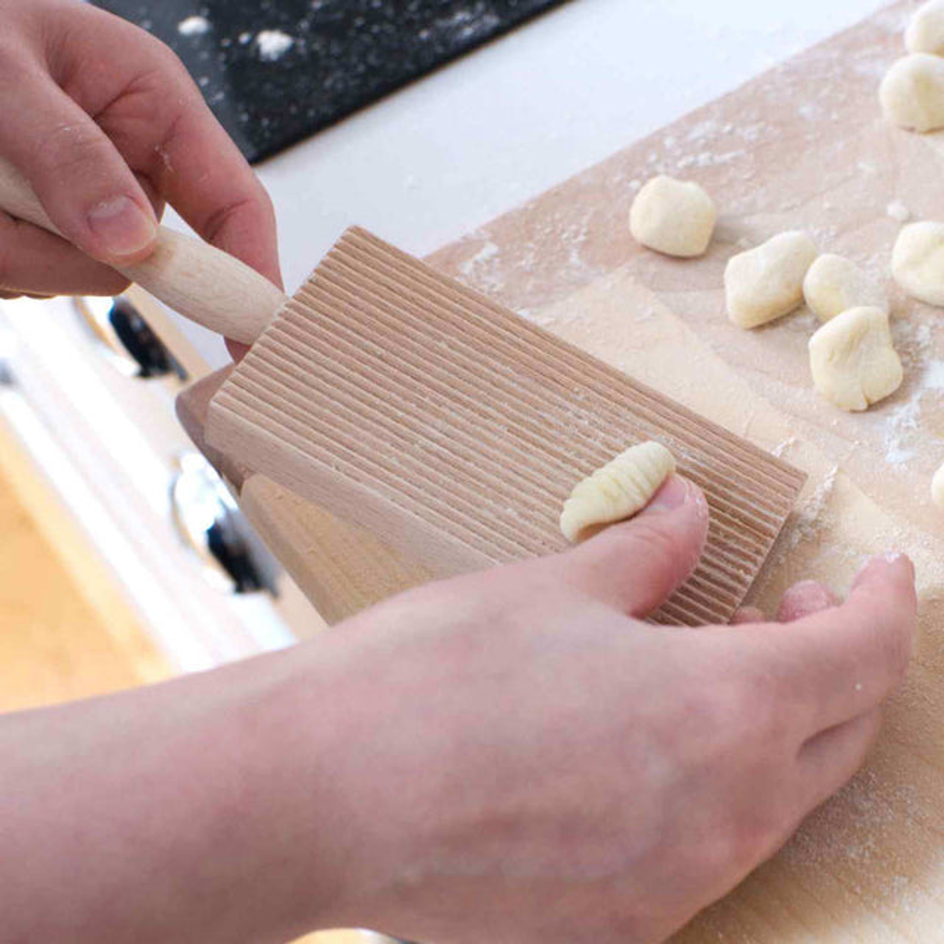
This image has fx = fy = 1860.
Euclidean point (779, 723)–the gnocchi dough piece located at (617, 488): 6.4 cm
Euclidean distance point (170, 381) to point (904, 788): 22.2 cm
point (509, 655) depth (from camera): 35.9 cm
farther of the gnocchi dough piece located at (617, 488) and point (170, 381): Point (170, 381)
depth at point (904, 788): 40.7 cm
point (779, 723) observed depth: 36.9 cm
